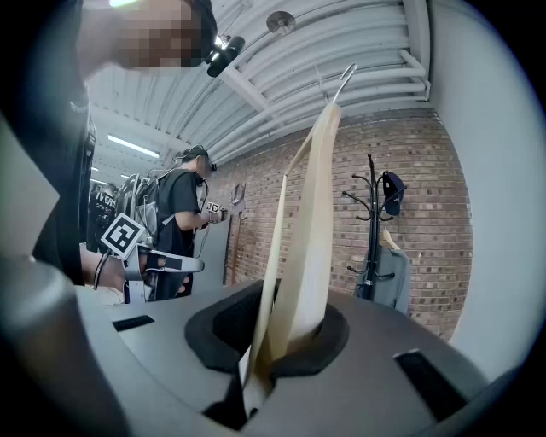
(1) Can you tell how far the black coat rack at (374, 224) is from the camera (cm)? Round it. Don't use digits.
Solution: sixty-four centimetres
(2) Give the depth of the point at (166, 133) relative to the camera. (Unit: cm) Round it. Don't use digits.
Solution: one hundred ninety-four centimetres
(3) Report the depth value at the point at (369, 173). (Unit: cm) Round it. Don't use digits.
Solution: ninety-three centimetres
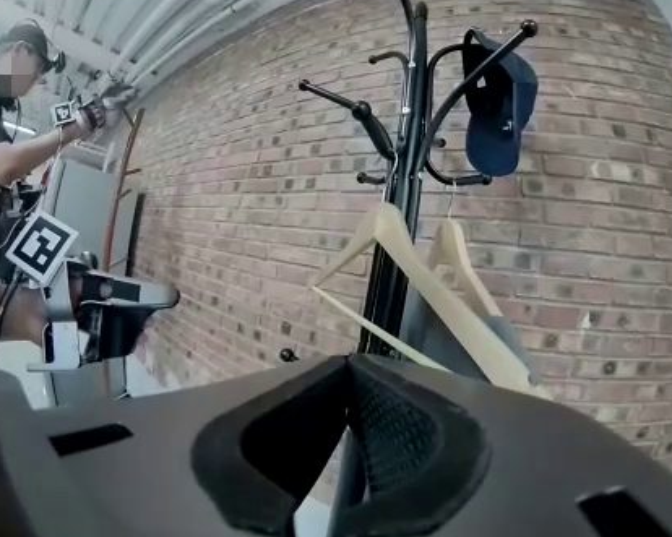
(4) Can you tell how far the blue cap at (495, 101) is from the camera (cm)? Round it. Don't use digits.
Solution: thirty-six centimetres
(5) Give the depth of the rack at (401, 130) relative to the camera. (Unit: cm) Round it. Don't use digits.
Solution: thirty-one centimetres
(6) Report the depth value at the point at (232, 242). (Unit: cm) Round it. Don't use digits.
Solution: ninety-two centimetres
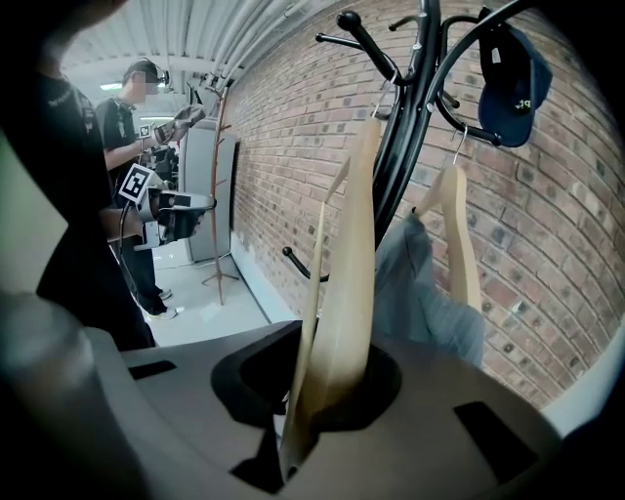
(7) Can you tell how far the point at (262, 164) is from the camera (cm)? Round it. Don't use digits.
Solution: one hundred centimetres
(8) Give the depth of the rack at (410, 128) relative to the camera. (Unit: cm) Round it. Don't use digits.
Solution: thirteen centimetres
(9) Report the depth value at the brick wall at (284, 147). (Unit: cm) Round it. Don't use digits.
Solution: seventy-eight centimetres
